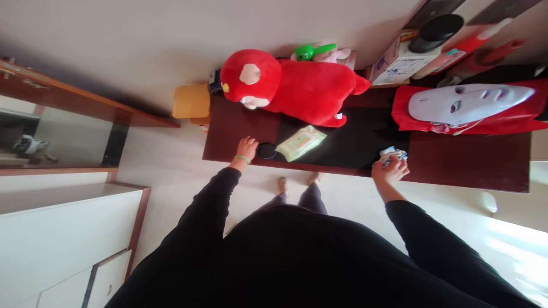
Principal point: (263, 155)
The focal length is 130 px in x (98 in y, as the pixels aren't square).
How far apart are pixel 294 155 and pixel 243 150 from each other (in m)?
0.20

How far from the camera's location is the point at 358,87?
0.45 meters

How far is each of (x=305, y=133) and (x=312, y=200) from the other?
19.19 inches

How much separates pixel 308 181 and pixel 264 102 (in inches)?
44.12

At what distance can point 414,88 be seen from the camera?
1.754ft

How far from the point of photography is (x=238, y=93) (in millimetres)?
436

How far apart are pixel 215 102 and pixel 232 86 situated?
0.30m

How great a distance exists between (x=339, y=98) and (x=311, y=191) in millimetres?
656

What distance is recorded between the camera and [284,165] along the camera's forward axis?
0.60 m

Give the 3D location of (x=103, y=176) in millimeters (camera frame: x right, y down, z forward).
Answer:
(-1842, 318, 1531)

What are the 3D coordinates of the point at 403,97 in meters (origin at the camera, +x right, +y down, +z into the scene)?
(0.568, -0.313, 0.537)

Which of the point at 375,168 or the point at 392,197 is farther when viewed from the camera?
the point at 375,168

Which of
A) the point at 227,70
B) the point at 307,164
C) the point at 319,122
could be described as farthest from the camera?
the point at 307,164

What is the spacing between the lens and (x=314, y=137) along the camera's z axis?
52.2cm

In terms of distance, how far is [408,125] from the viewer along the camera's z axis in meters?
0.52

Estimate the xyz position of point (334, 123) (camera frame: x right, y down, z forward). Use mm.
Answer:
(282, -164, 520)

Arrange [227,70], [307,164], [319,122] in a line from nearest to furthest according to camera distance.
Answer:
1. [227,70]
2. [319,122]
3. [307,164]

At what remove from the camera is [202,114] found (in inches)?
29.86

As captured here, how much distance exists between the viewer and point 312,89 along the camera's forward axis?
41.4cm

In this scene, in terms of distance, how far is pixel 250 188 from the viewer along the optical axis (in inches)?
49.20

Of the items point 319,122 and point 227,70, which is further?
point 319,122

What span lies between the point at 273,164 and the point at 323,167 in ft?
0.76
